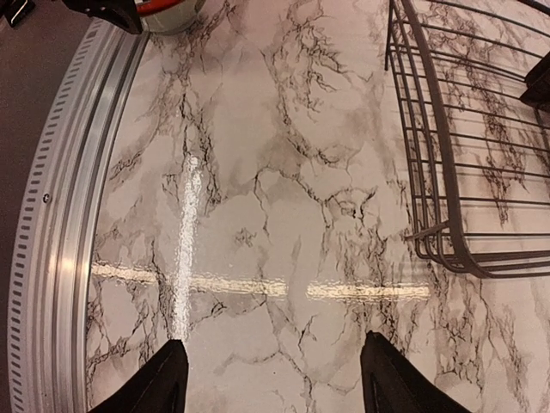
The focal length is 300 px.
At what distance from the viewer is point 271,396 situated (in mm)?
198

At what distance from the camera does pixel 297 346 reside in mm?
208

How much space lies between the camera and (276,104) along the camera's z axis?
267mm

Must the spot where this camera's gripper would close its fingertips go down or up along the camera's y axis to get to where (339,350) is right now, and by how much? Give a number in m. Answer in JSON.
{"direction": "down", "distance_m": 0.060}

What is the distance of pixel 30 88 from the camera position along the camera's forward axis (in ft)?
1.066

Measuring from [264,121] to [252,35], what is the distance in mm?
121

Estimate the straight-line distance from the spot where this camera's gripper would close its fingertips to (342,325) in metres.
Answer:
0.134

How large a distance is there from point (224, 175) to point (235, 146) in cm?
2.9

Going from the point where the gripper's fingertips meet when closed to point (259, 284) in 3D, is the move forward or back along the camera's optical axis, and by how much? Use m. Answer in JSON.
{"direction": "forward", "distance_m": 0.130}

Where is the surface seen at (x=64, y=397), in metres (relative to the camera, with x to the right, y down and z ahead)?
(-0.206, 0.193, 0.204)

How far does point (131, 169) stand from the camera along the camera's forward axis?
0.863ft

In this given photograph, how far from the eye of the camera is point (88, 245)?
0.246 m

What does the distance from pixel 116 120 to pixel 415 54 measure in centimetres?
33.4

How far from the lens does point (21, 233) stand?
25.7cm

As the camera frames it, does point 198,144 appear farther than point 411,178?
Yes

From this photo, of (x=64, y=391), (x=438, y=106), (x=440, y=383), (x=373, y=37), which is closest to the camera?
(x=438, y=106)

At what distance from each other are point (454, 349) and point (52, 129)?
0.482 m

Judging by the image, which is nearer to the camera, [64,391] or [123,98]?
[64,391]

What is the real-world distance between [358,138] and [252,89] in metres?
0.113

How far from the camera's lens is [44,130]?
0.966 feet

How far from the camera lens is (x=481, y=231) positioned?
216 millimetres

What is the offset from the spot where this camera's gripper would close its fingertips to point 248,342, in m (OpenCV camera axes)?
(-0.017, 0.055, 0.118)

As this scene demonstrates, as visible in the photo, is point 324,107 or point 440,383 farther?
point 324,107

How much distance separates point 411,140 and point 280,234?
0.146 m

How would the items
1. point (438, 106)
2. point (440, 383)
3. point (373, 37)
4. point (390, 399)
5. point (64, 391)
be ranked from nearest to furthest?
point (390, 399) < point (438, 106) < point (440, 383) < point (64, 391) < point (373, 37)

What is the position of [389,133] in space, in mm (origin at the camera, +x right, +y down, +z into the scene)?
(110, -64, 249)

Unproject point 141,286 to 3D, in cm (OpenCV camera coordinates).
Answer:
(-10.8, 6.9, 23.1)
